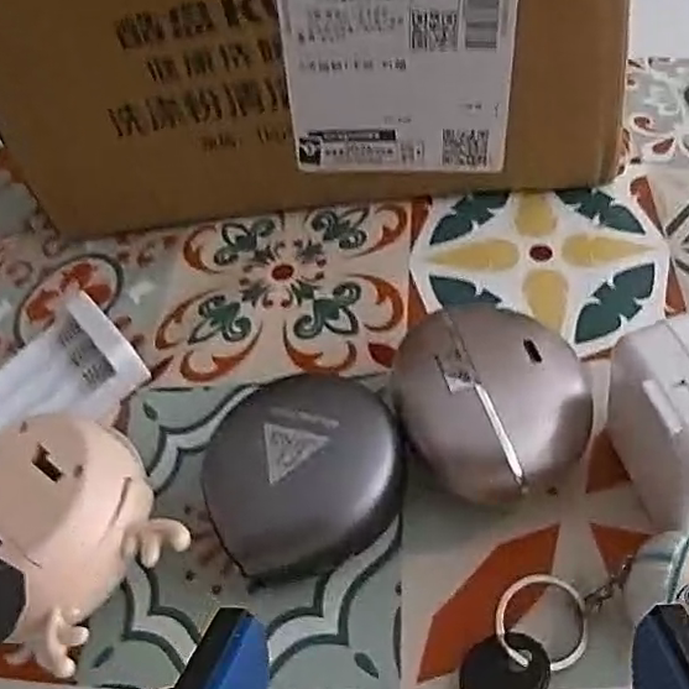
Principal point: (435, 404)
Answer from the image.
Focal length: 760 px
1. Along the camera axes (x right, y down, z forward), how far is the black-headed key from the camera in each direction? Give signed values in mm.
(13, 61, 173)
